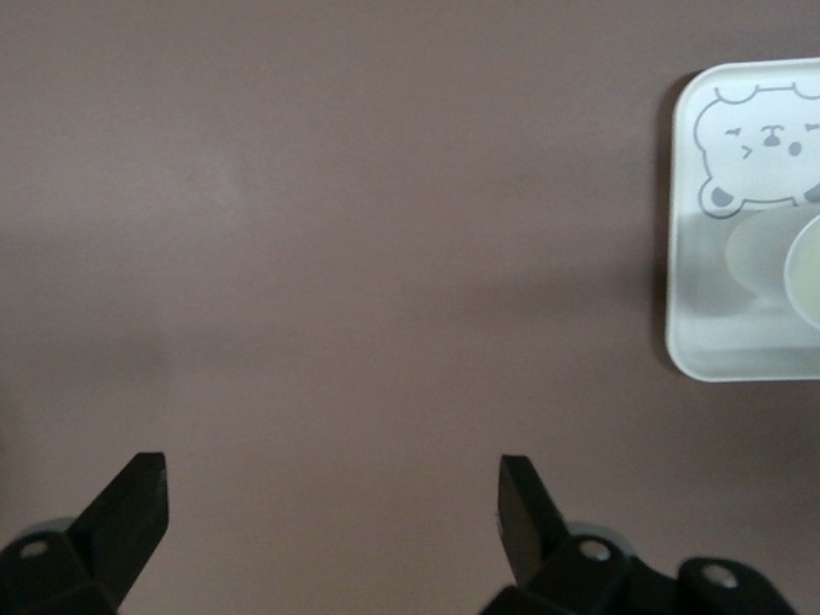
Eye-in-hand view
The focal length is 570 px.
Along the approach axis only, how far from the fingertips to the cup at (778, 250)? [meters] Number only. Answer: 0.170
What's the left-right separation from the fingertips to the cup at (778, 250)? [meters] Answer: right 0.251
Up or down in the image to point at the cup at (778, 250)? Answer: up
